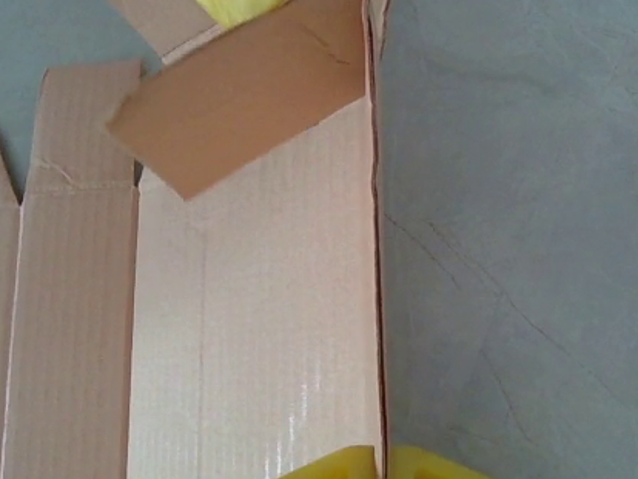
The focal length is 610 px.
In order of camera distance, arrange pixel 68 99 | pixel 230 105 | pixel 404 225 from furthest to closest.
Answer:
pixel 68 99
pixel 404 225
pixel 230 105

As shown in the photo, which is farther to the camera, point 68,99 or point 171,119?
point 68,99

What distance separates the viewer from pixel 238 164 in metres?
0.180

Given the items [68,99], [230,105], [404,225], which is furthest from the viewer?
[68,99]

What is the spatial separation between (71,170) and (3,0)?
74mm

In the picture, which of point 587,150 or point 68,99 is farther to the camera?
point 68,99

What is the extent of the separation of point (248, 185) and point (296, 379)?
0.190 feet

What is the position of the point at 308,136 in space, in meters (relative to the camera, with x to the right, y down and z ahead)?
(-0.002, -0.028, 0.168)

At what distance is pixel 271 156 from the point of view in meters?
0.176

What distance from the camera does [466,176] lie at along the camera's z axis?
17.9 cm

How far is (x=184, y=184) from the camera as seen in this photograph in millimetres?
187

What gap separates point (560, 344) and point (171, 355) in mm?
113

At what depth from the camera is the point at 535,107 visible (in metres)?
0.180

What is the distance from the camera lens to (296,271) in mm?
169

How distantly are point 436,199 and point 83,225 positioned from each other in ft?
0.370

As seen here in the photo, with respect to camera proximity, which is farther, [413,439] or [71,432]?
[71,432]

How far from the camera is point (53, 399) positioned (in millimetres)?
190

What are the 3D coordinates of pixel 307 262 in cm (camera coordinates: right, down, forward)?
(-0.3, 0.6, 16.7)

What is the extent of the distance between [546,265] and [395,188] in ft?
0.164

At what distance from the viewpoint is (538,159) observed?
176 mm

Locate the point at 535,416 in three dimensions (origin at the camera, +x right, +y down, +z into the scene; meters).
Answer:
(0.059, 0.049, 0.161)

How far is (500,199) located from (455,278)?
0.027m

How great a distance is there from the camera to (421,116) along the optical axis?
187mm
